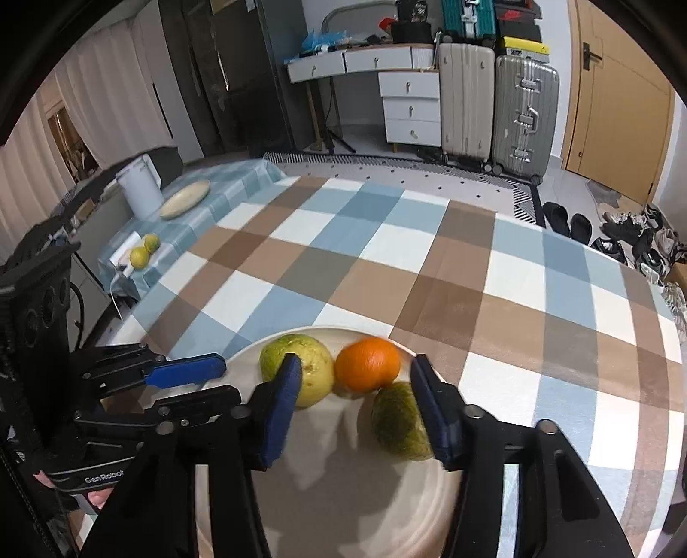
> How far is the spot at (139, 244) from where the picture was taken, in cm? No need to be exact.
Maybe 52 cm.
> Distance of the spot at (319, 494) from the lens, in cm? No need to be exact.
The depth is 13 cm.
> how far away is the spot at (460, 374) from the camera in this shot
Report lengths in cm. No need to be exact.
Somewhere near 18 cm.
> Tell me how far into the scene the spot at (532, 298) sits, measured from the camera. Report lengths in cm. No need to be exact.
Roughly 21 cm from the viewpoint.
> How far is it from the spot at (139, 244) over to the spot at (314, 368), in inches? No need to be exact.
I get 27 in.
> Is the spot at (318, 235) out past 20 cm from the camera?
Yes.
